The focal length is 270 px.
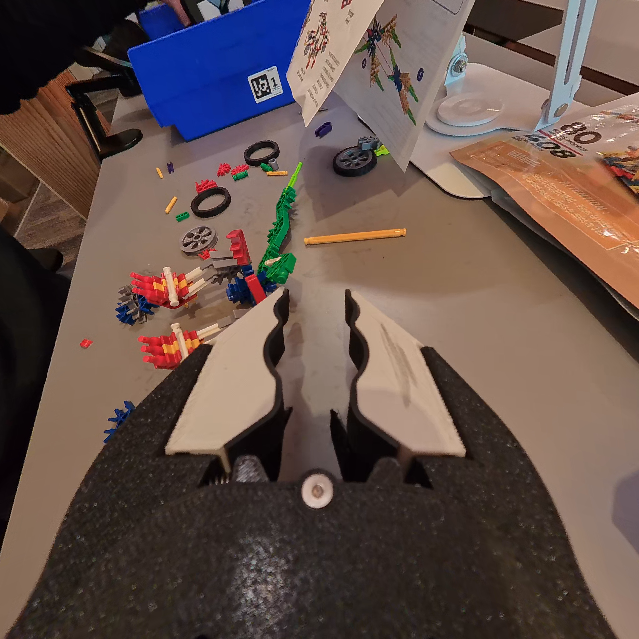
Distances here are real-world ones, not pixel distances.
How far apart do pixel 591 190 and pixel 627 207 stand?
2.4 cm

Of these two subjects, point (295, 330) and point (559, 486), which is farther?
point (295, 330)

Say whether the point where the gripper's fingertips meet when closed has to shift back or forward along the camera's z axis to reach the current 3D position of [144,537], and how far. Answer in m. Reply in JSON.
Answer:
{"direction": "back", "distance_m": 0.107}

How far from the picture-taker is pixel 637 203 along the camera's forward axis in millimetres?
179

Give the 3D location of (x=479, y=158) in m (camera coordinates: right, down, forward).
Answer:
(0.141, -0.142, 0.237)

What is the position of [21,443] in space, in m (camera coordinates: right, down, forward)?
(-0.252, 0.105, 0.226)

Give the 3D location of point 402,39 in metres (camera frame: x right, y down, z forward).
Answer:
(0.061, -0.206, 0.197)

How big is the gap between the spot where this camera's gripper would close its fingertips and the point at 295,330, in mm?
56

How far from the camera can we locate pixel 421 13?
17.7cm

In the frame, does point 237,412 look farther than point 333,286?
No

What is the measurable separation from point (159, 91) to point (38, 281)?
0.874 ft

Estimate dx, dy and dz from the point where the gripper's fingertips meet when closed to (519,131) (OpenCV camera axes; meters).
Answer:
(0.188, -0.161, 0.100)

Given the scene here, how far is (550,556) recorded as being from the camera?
0.153 ft

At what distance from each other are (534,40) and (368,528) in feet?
1.86

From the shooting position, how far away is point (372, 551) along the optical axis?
44mm

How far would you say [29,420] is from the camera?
0.23m

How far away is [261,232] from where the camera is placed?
0.26m

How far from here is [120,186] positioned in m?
0.36

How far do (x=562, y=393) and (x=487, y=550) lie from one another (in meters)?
0.15

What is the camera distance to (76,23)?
34.0 cm

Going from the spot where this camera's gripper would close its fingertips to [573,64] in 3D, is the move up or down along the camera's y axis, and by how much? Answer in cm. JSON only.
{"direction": "up", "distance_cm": 17.8}

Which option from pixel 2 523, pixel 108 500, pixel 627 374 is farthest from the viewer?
pixel 2 523

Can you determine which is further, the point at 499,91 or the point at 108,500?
the point at 499,91

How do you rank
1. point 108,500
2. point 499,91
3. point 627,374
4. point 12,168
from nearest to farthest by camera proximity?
point 108,500 < point 627,374 < point 499,91 < point 12,168

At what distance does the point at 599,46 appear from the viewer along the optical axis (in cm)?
31.1

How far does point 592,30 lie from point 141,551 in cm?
61.1

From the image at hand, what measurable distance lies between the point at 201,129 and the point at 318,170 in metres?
0.22
